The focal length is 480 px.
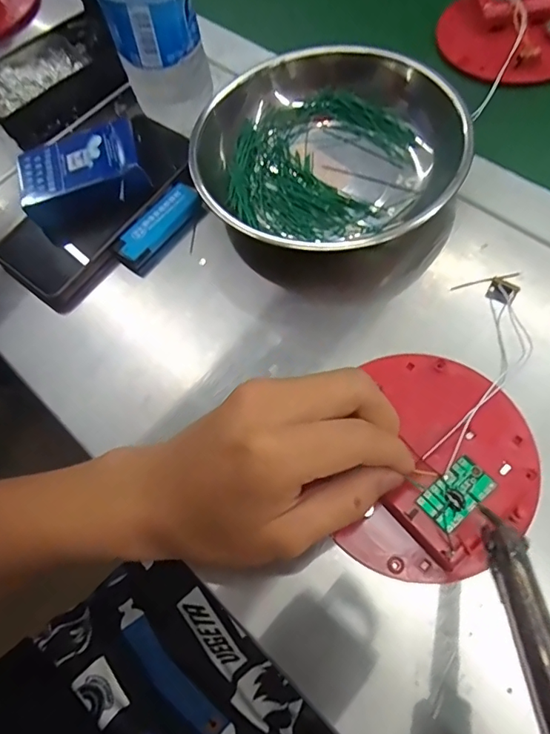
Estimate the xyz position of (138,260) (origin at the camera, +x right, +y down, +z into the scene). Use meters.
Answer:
(-0.097, -0.076, 0.342)

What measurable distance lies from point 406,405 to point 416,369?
2.2cm

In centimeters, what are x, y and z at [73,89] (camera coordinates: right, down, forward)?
(-17.5, -24.1, 41.7)

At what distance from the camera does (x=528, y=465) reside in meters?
0.252

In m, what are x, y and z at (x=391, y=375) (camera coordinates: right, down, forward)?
(0.068, 0.005, 0.281)

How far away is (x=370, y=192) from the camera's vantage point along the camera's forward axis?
34.8 cm

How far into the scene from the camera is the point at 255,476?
7.51 inches

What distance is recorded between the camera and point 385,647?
1.564 ft

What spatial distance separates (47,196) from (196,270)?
118 millimetres

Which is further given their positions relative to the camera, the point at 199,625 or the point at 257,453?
the point at 199,625

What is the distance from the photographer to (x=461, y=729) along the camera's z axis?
0.908 feet

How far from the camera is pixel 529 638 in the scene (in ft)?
0.540

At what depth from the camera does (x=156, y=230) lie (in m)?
0.346

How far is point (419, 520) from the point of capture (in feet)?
0.774

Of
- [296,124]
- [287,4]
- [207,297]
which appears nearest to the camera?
[207,297]

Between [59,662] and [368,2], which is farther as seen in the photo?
[368,2]

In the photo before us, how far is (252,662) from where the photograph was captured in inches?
13.61

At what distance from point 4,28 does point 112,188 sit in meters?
0.308

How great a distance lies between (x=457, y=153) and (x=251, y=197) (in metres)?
0.143

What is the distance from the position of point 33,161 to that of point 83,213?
0.173 feet

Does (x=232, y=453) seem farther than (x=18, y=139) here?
No

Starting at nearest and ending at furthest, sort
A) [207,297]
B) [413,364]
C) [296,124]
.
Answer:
1. [413,364]
2. [207,297]
3. [296,124]

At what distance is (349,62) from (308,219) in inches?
4.38
